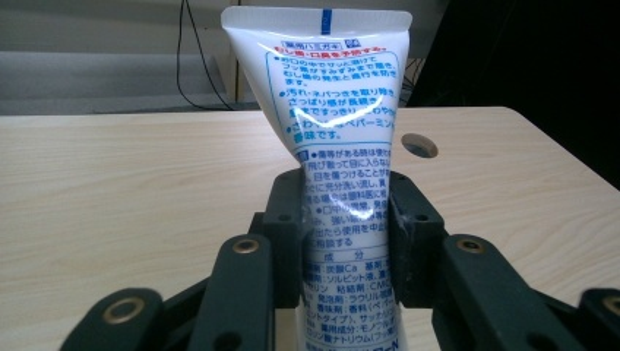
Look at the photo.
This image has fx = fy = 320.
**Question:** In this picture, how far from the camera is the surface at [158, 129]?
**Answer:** The camera is 33.6 cm from the surface at [158, 129].

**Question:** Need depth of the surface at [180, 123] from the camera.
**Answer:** The depth is 35.1 cm.

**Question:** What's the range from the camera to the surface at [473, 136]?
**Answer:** I'd estimate 44.7 cm.

